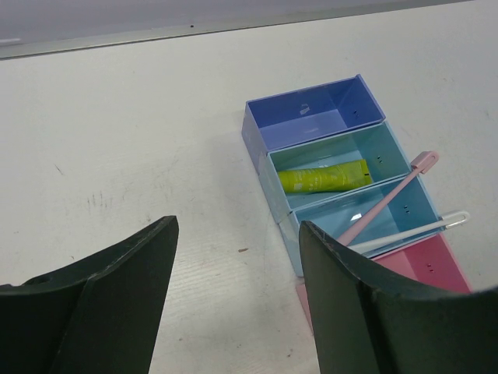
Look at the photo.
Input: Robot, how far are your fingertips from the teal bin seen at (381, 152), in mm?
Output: 323 millimeters
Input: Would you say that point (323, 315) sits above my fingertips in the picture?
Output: No
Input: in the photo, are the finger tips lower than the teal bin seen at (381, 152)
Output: Yes
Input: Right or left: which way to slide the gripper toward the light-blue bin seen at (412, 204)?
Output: Right
